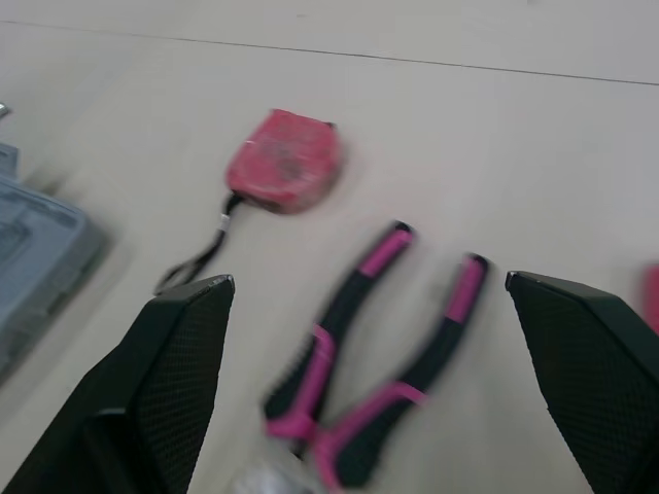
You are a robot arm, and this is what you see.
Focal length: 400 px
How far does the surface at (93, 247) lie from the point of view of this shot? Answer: Approximately 220 millimetres.
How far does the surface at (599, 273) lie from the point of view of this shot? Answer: Approximately 151 millimetres.
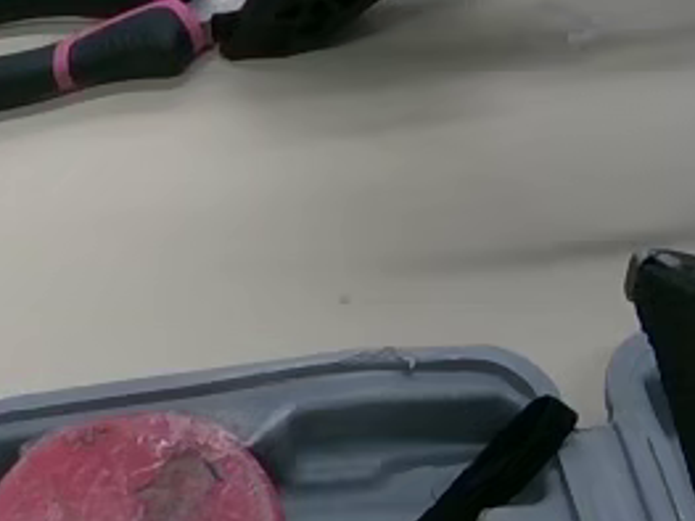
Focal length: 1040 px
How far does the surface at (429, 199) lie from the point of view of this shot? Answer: Approximately 269 millimetres.
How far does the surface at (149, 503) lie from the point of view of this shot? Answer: Approximately 197 millimetres.
